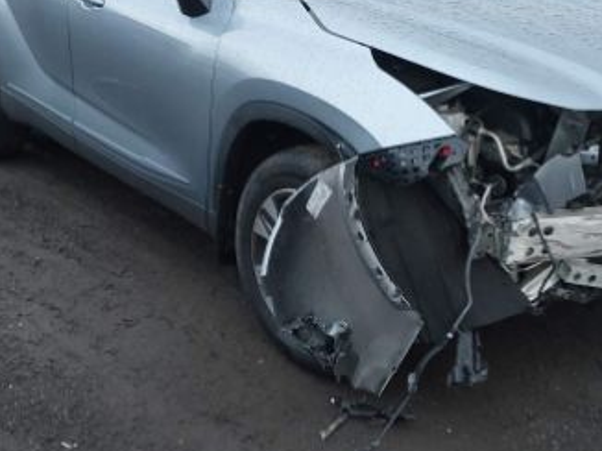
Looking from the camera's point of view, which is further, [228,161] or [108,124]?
[108,124]

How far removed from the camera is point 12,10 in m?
4.78

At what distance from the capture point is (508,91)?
2739 millimetres

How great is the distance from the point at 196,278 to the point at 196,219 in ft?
1.61

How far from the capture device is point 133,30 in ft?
12.7

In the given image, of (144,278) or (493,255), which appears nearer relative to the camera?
(493,255)

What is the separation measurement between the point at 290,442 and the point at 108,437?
61cm

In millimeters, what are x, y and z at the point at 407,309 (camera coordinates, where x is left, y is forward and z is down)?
(-342, 2904, 268)

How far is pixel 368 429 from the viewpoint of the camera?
3.15 metres

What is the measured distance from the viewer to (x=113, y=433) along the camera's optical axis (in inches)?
123

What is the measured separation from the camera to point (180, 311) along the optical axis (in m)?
3.93

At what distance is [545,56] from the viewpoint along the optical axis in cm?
291

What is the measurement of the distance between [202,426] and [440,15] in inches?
66.6

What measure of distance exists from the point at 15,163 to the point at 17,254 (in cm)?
135

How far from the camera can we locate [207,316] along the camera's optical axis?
12.7ft

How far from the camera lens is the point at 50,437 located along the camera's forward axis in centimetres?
311

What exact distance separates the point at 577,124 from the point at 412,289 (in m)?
0.77

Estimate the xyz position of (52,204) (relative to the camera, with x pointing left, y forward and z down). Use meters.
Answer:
(1.37, 5.05, -0.12)

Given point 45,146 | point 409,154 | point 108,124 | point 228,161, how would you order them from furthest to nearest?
1. point 45,146
2. point 108,124
3. point 228,161
4. point 409,154

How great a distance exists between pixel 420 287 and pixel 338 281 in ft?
0.96

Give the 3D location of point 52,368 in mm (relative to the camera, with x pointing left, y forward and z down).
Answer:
(934, 3491, 535)

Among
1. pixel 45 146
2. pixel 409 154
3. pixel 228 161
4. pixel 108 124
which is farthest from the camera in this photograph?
pixel 45 146

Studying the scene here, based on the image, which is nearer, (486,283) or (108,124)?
(486,283)
